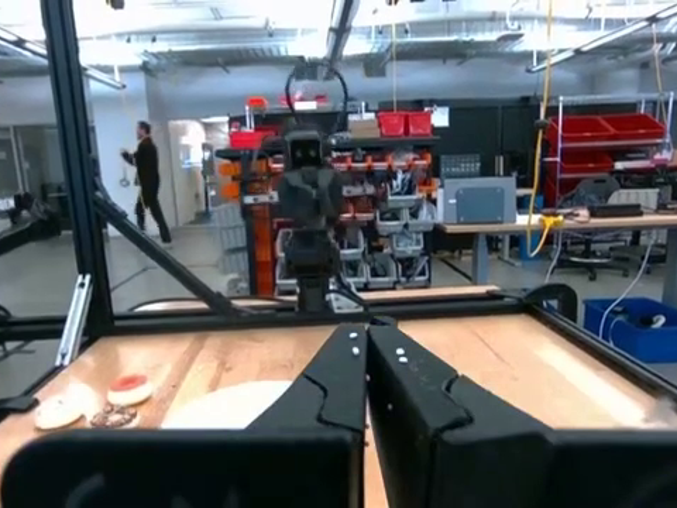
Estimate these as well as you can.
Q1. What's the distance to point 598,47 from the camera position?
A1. 184.9 inches.

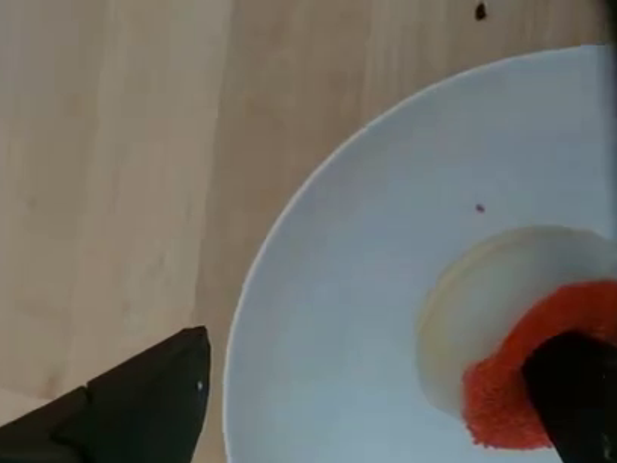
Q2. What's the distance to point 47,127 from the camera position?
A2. 7.6 inches.

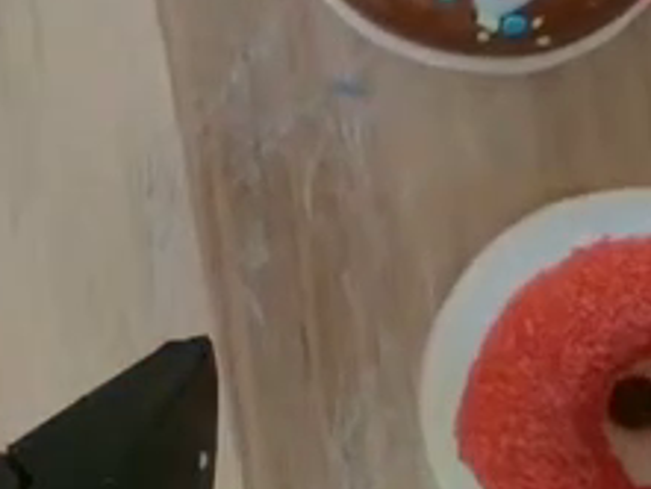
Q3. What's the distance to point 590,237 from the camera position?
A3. 4.1 inches.

